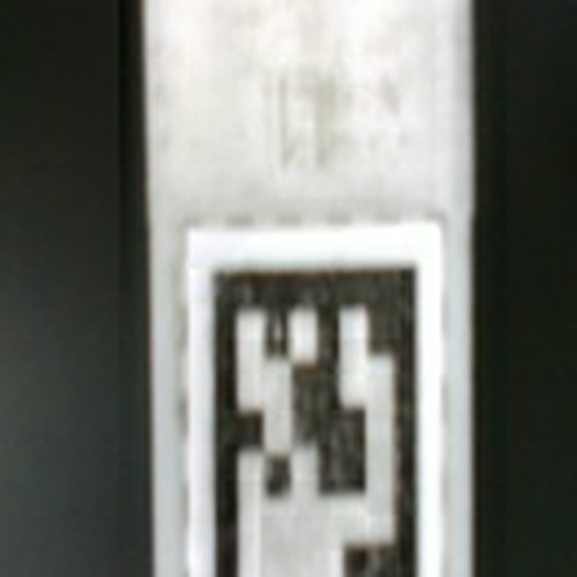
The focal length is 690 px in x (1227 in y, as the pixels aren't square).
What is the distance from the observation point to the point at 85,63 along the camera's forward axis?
9.5cm

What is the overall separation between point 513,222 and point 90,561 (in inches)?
2.85

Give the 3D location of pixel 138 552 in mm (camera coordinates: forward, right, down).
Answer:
(111, -24, 24)

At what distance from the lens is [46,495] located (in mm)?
108

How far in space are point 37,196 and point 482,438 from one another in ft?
0.234

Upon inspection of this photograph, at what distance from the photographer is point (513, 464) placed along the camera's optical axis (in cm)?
11.4

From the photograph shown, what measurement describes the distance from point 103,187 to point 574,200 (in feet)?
0.228

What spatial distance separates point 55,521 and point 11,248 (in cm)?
2.6

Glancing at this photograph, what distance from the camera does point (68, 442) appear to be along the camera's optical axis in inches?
4.20

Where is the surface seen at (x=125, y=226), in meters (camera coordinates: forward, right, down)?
(0.100, -0.024, -0.005)

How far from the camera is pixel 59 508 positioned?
0.109 m

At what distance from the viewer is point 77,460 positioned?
0.107 metres

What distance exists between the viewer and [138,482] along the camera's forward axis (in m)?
0.109

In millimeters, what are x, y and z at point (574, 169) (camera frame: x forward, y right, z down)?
(105, 42, -10)

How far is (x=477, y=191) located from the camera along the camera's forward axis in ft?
0.341

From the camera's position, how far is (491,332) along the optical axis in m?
0.109

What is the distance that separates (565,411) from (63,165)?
3.16 inches
